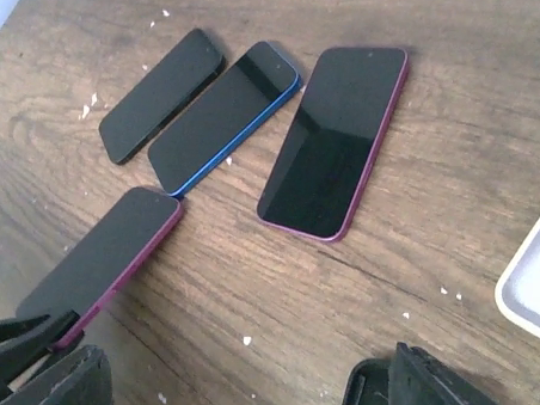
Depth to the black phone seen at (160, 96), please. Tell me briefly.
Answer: Estimated at 44.0 centimeters.
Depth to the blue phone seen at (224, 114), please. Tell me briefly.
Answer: Estimated at 39.1 centimeters.
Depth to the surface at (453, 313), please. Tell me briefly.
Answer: Estimated at 25.9 centimeters.
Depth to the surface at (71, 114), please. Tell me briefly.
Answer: Estimated at 52.2 centimeters.
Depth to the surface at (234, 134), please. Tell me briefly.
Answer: Estimated at 37.6 centimeters.
